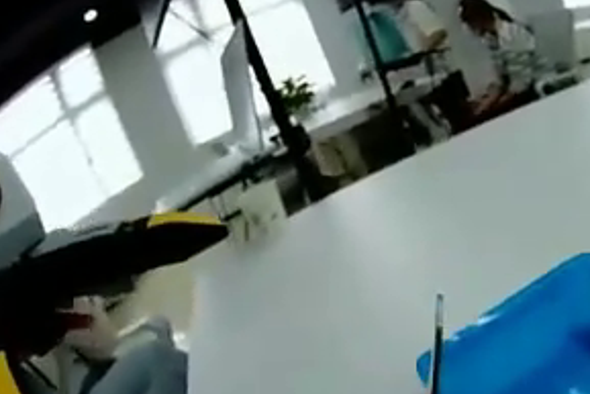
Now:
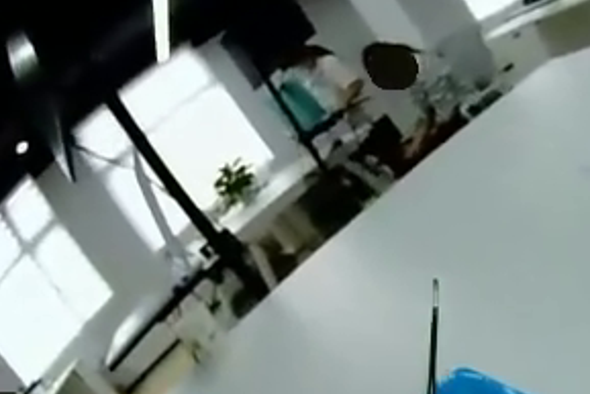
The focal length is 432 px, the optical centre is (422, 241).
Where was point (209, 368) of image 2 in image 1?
[256, 252]
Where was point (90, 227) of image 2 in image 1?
[137, 108]
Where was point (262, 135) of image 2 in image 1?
[329, 60]
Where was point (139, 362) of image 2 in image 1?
hidden
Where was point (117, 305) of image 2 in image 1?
[147, 186]
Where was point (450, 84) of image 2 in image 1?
[531, 60]
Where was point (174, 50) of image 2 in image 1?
out of view
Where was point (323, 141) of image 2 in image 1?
[395, 79]
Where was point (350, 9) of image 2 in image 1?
out of view
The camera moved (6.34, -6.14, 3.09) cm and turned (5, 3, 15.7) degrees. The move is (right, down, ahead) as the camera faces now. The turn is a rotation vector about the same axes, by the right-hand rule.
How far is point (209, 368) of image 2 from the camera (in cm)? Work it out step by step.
In image 1: (256, 252)
Lens distortion: too large to triangulate
Estimated depth ≈ 58.9 cm
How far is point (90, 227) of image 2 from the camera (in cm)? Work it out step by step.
In image 1: (137, 108)
Lens distortion: too large to triangulate
Estimated depth ≈ 336.9 cm
